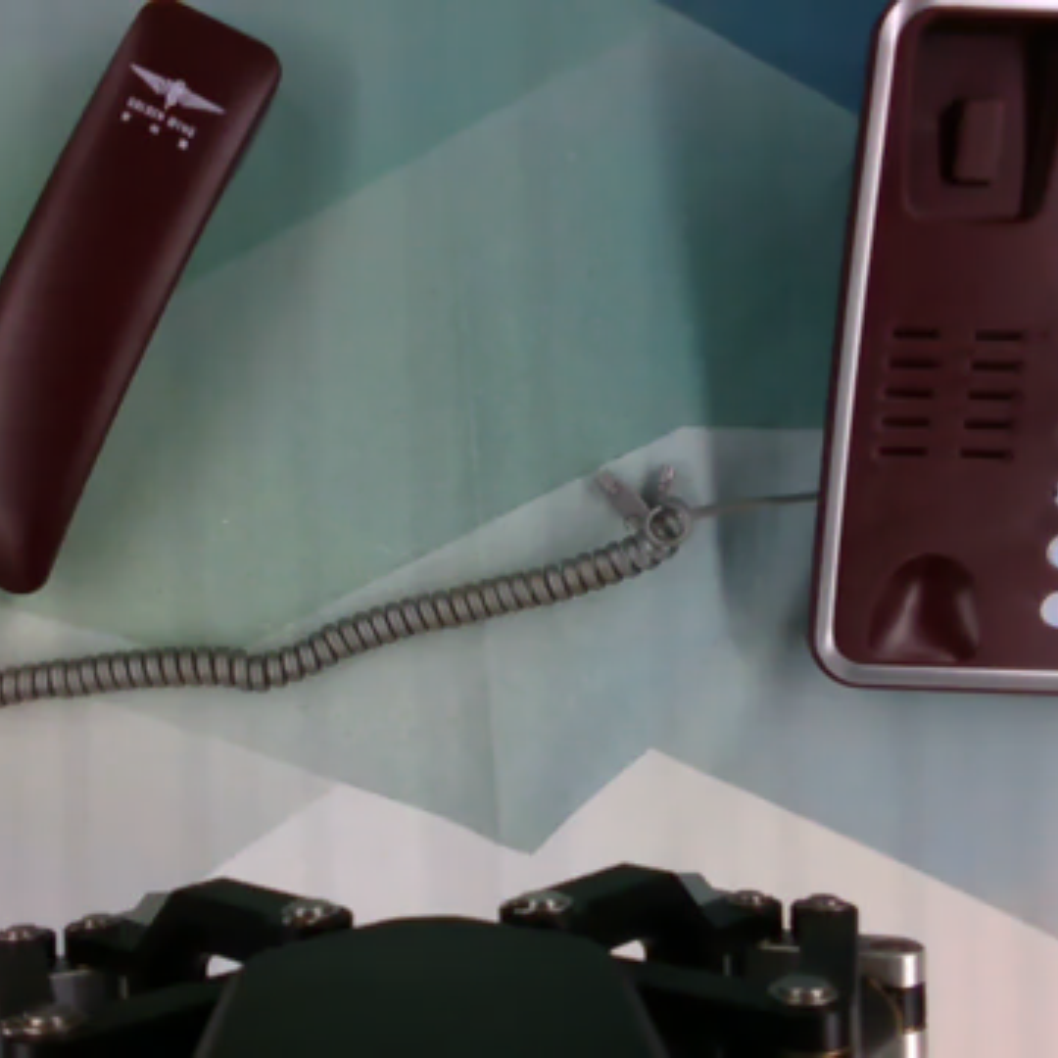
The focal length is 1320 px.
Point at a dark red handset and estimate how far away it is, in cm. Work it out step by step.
Pixel: (183, 92)
Endpoints: (10, 258), (154, 325)
Apparent size = sqrt((154 - 10)**2 + (325 - 258)**2) = 159 px
Real size ~ 4.8 cm
Depth = focal length * real size / apparent size = 1320 * 4.8 / 159 = 39.8 cm
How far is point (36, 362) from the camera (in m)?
0.410
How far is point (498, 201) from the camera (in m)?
0.447
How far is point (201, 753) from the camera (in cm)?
45.0
